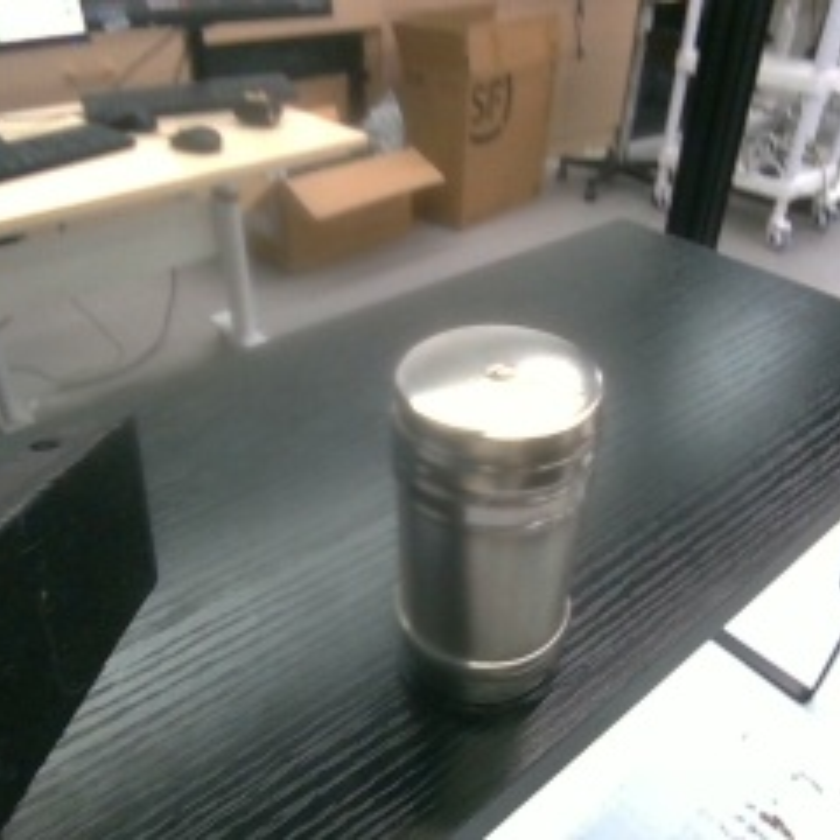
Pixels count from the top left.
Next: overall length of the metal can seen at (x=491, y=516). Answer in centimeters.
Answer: 8.7
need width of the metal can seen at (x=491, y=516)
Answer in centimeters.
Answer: 3.7
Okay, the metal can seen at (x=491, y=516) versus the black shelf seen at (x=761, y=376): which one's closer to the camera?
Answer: metal can
